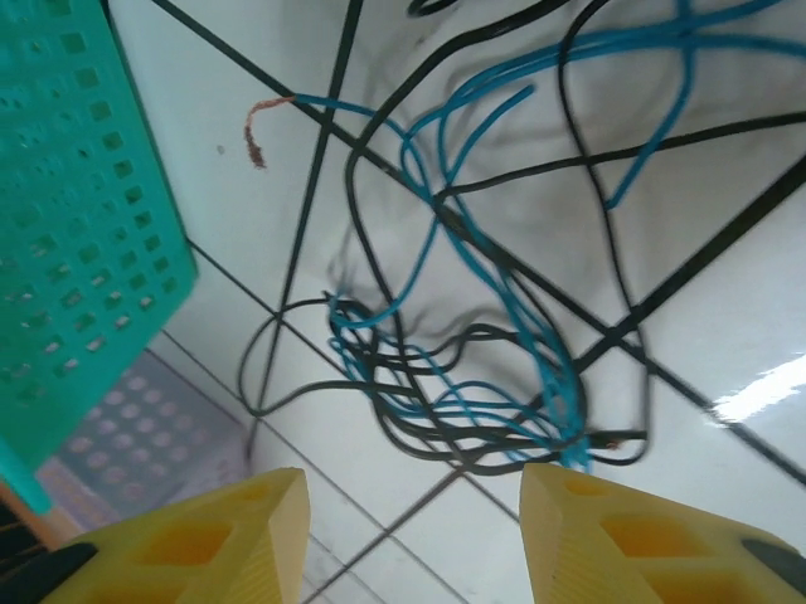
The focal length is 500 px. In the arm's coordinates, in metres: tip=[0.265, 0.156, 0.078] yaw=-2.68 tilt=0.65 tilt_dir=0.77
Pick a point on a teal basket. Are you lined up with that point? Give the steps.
Teal basket: at (96, 263)
Spot straight below the gripper: (552, 311)
Error right in the image: about -0.151 m
Error up in the image: about -0.009 m (as if seen from straight overhead; perspective puts the point's pixel above the landing spot)
Image right, in the arm's axes = (cos(yaw), sin(yaw)) = (cos(-2.68), sin(-2.68)) = (-0.895, -0.445)
Image up, in the arm's axes = (-sin(yaw), cos(yaw)) = (0.445, -0.895)
Move = error right * image right + error up * image up = -0.151 * (-0.895, -0.445) + (-0.009) * (0.445, -0.895) = (0.131, 0.075) m
New position = tip + move = (0.265, 0.156) + (0.131, 0.075) = (0.396, 0.231) m
Distance to move = sqrt(0.131^2 + 0.075^2) = 0.151 m
Lined up (within 0.02 m)? 0.151 >= 0.02, so no
